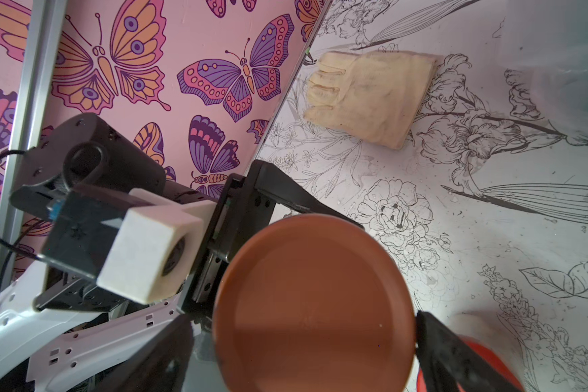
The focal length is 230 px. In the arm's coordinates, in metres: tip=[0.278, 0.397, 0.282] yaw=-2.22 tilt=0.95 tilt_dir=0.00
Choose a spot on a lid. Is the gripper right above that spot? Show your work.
Lid: pixel (313, 311)
Where the gripper would land: (303, 327)
Offset right in the picture ≈ 0.009 m
Offset up in the picture ≈ 0.008 m
Picture right, in the arm's axes = (cos(yaw), sin(yaw)) = (cos(-2.22), sin(-2.22)) = (-0.605, -0.797)
Picture up, in the arm's axes = (-sin(yaw), cos(yaw)) = (0.797, -0.605)
Move = offset right × picture right + offset up × picture up = 0.009 × (-0.605, -0.797) + 0.008 × (0.797, -0.605) = (0.001, -0.012) m
Target = tip + move = (0.278, 0.397) + (0.001, -0.012) = (0.279, 0.385) m
Length of the move = √(0.001² + (-0.012)²) = 0.012 m
Lined up (within 0.02 m)? 0.012 < 0.02, so yes
